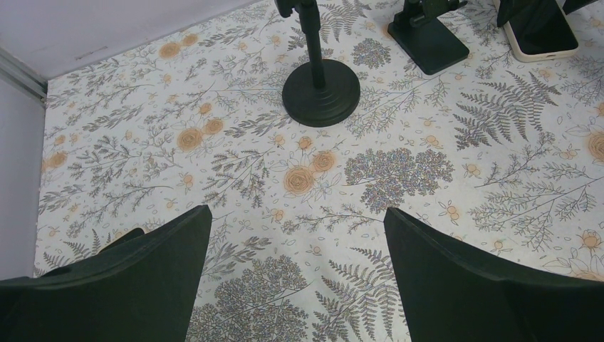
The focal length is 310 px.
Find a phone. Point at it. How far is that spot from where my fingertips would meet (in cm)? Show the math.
Where the fingertips would meet: pixel (299, 212), depth: about 14.9 cm
Phone: pixel (540, 33), depth: about 41.9 cm
Forward = object depth - fingertip depth = 41.9 - 14.9 = 27.0 cm
Right of the fingertips: about 33.0 cm
Down from the fingertips: about -21.3 cm
Straight-line distance = sqrt(forward^2 + right^2 + down^2) = sqrt(27.0^2 + 33.0^2 + (-21.3)^2) = 47.7 cm
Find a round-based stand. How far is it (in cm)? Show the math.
Position in the image: (320, 107)
Edge pixels: (283, 100), (360, 87)
Size in pixels = sqrt((360 - 283)^2 + (100 - 87)^2) = 78 px
True size: about 11.0 cm
Depth = focal length * true size / size in pixels = 310 * 11.0 / 78 = 43.7 cm
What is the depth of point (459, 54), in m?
0.433
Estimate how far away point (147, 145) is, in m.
0.462
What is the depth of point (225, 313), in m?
0.346
